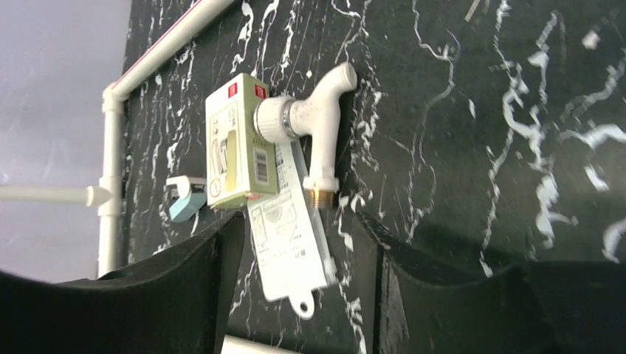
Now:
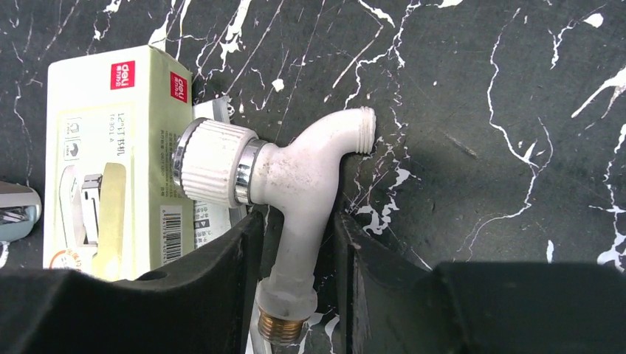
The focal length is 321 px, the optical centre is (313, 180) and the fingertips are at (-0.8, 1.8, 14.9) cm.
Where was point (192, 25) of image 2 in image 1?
[267, 62]
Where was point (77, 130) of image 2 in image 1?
[217, 122]
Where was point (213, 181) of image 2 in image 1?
[272, 124]
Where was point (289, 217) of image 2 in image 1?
[313, 132]
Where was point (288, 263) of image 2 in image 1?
[315, 157]
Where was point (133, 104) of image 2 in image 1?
[237, 101]
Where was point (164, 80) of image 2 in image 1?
[251, 87]
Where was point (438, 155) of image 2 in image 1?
[395, 76]
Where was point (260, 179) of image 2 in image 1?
[294, 117]
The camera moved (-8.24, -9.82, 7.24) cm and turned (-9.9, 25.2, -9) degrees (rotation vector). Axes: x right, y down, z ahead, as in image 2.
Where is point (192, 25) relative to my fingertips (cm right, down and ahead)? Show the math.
Match in image 1: (267, 62)
Lens distortion: small
Corrected for the turn = (267, 62) rotated by (9.9, -25.2, 9) degrees = (121, -56)
Parallax in y = -56 − 25 = -81 px
Pixels from centre = -56 − 180 = -236 px
Depth = (focal length × move down − pixels from centre × move ahead) ÷ parallax = (321 × (-9.82) − (-236) × 7.24) ÷ (-81) = (-3152.22 − (-1708.64)) ÷ (-81) = -1443.58 ÷ (-81) = 17.8 cm
Right of the camera = (x − centre x) × depth ÷ focal length = (192 − 313) × 17.8 ÷ 321 = -6.7 cm
Down from the camera = (y − centre y) × depth ÷ focal length = (25 − 180) × 17.8 ÷ 321 = -8.6 cm
Offset = (right, down, depth) − fingertips = (-6.7, -8.6, 17.8) − (-0.8, 1.8, 14.9) = (-5.9, -10.4, 2.9) cm
Between the fingers? no
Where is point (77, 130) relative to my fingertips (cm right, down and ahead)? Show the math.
Match in image 1: (217, 122)
Lens distortion: small
Corrected for the turn = (217, 122) rotated by (9.9, -25.2, 9) degrees = (33, 2)
Parallax in y = 2 − 130 = -128 px
Pixels from centre = 2 − 180 = -178 px
Depth = (focal length × move down − pixels from centre × move ahead) ÷ parallax = (321 × (-9.82) − (-178) × 7.24) ÷ (-128) = (-3152.22 − (-1288.72)) ÷ (-128) = -1863.5 ÷ (-128) = 14.6 cm
Right of the camera = (x − centre x) × depth ÷ focal length = (77 − 313) × 14.6 ÷ 321 = -10.7 cm
Down from the camera = (y − centre y) × depth ÷ focal length = (130 − 180) × 14.6 ÷ 321 = -2.3 cm
Offset = (right, down, depth) − fingertips = (-10.7, -2.3, 14.6) − (-0.8, 1.8, 14.9) = (-9.9, -4.1, -0.3) cm
Between the fingers? no
